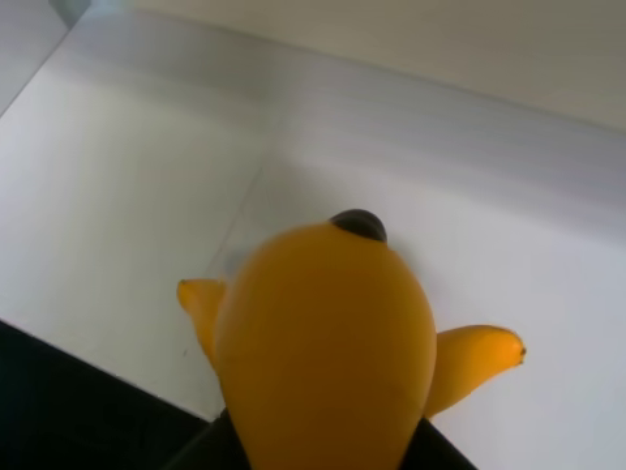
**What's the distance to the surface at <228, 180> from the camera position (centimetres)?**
21.2cm.

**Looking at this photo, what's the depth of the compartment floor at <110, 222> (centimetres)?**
20.6cm.

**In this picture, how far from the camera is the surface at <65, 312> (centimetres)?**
18.8cm.

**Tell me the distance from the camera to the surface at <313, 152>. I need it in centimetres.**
21.5cm.

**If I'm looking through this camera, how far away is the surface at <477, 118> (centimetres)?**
21.8cm.

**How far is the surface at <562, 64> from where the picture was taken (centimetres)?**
19.2cm.

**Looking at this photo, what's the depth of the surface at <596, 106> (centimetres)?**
20.4cm.

